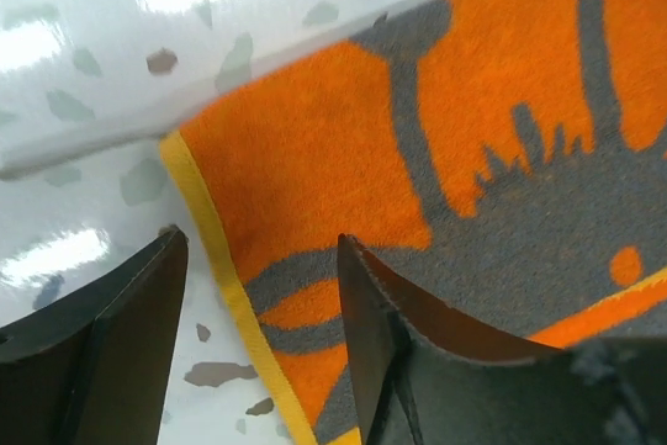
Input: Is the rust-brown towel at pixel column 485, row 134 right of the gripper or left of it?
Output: right
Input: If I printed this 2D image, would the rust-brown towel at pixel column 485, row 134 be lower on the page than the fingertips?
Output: no
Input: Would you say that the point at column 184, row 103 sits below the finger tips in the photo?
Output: no
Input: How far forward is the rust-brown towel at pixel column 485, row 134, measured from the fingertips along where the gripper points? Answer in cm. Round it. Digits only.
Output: 6
